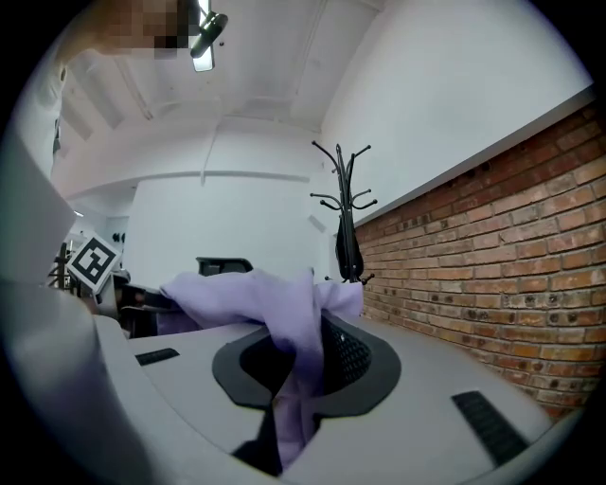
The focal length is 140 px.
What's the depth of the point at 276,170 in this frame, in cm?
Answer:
152 centimetres
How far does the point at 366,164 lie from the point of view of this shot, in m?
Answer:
0.88 metres
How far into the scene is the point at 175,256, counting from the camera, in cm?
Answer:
113 centimetres
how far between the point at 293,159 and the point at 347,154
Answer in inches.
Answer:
29 inches
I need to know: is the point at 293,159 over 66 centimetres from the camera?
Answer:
yes
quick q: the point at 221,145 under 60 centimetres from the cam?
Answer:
no
